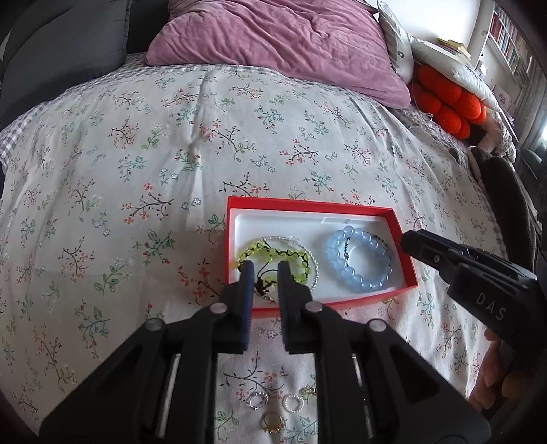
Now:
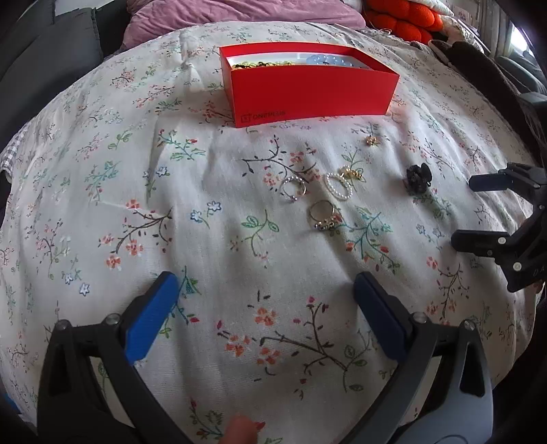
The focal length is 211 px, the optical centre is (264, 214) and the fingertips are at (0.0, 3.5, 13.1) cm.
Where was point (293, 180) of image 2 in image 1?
[259, 395]
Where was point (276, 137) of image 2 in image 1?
[258, 356]
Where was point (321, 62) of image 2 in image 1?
[344, 242]
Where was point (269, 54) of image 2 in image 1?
[289, 215]
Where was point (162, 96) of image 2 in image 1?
[155, 218]
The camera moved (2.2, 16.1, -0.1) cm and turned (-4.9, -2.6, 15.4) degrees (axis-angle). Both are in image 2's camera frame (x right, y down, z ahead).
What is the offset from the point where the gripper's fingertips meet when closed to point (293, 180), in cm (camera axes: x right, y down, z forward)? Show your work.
Match in image 1: (259, 395)
Lens distortion: too large to triangulate
Estimated depth ≈ 14.2 cm
Right of the camera = (x - centre x) · depth / focal length = (293 - 264) · 14.2 / 211 = 2.0 cm
Down from the camera = (y - centre y) · depth / focal length = (180 - 214) · 14.2 / 211 = -2.3 cm
Offset = (right, down, depth) - fingertips = (2.0, -2.3, 14.2) - (0.0, 3.5, 13.1) = (2.0, -5.8, 1.1) cm
If I closed now, would that point be between the fingertips? no
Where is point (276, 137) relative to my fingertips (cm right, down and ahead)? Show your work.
Match in image 1: (258, 356)
Lens distortion: too large to triangulate
Estimated depth ≈ 16.2 cm
Right of the camera ≈ 1.0 cm
Down from the camera ≈ -6.3 cm
Offset = (right, down, depth) - fingertips = (1.0, -6.3, 16.2) - (0.0, 3.5, 13.1) = (1.0, -9.8, 3.1) cm
If I closed now, would that point be between the fingertips? no
